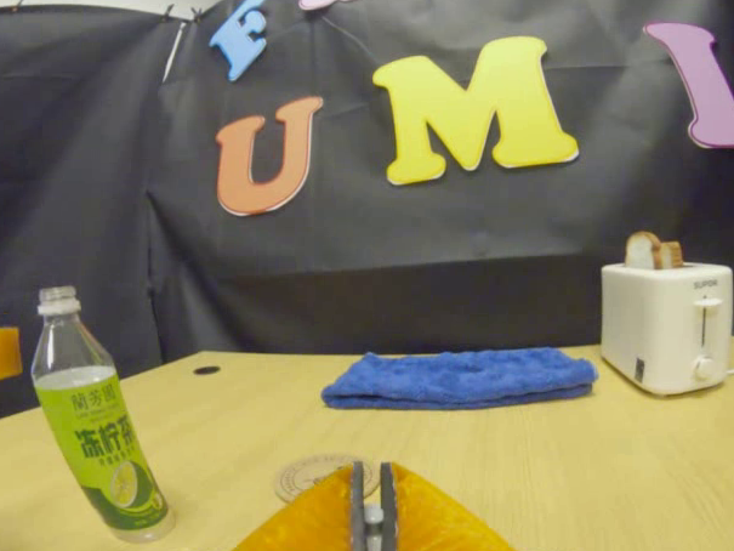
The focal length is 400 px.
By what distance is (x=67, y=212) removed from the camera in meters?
0.86

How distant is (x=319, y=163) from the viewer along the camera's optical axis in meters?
0.86

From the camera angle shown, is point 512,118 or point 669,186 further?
point 512,118

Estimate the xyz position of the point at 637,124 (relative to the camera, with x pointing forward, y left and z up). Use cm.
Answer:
(54.7, -47.5, 32.5)

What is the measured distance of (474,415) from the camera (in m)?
0.42

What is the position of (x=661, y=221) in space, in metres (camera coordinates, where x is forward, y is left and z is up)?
(0.555, -0.510, 0.126)

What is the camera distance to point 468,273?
0.73m

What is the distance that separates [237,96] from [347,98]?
0.36 meters

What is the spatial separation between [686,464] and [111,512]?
45.3 centimetres

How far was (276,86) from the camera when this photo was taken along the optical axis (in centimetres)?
90.9

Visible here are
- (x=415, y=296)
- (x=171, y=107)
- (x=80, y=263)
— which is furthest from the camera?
(x=171, y=107)

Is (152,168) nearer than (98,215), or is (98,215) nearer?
(98,215)

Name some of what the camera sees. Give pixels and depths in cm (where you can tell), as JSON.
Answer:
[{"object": "wooden table", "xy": [626, 478], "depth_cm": 22.7}, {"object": "bottle", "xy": [100, 432], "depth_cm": 19.1}, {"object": "coaster", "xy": [311, 475]}]

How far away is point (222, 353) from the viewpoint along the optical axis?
3.015 ft

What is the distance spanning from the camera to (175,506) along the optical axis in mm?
253

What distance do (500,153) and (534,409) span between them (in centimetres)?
51.2

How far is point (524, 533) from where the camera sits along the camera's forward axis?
0.19 metres

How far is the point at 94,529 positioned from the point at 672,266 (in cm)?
72.2
